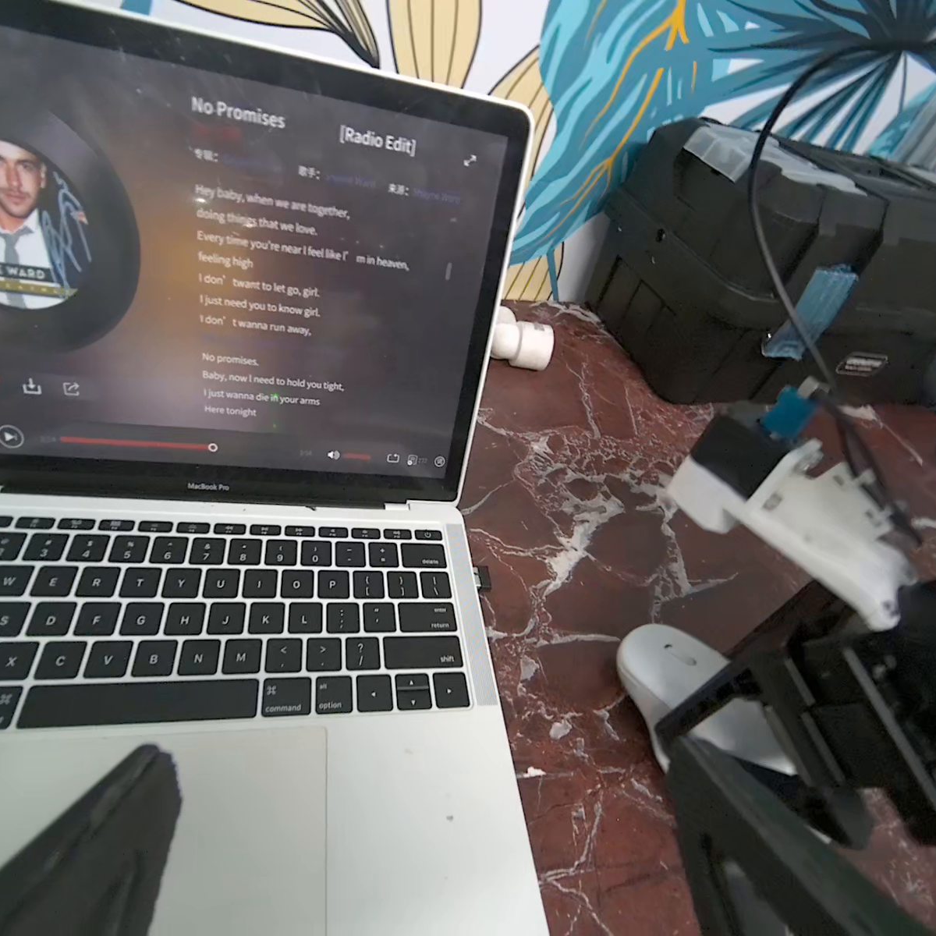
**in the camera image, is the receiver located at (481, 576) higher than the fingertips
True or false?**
True.

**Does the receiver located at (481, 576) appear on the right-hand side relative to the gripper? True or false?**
true

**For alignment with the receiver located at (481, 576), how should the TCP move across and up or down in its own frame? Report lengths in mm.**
Move 35 millimetres to the right and 104 millimetres down.

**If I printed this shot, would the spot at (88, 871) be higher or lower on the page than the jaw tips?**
The spot at (88, 871) is lower in the shot.

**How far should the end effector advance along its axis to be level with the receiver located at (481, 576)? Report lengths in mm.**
Still 183 millimetres.

